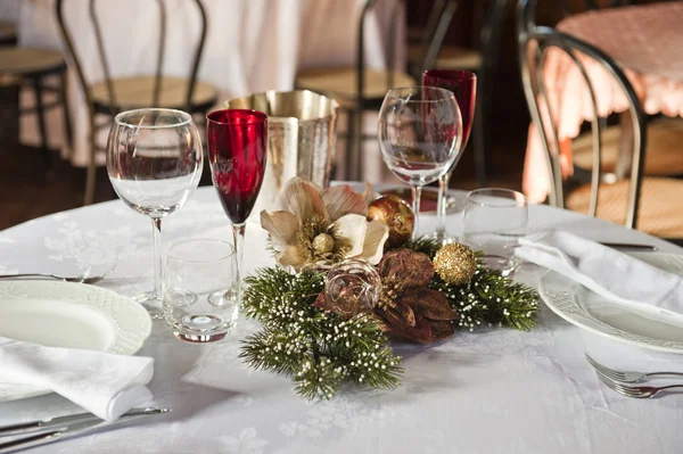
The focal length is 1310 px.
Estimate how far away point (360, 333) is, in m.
1.237
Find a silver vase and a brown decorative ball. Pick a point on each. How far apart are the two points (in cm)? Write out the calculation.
Silver vase: at (294, 139), depth ≈ 154.3 cm
Brown decorative ball: at (393, 217), depth ≈ 140.5 cm
Offset in the image plane ≈ 14.5 cm
Depth offset = 154.3 - 140.5 = 13.8 cm
Total distance = √(offset in the image plane² + depth offset²) = √(14.5² + 13.8²) = 20.0 cm
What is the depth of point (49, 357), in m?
1.218
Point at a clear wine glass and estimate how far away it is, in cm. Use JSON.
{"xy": [155, 174], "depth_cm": 131.6}
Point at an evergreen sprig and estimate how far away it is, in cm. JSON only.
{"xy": [361, 333], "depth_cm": 123.9}
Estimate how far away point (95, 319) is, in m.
1.327
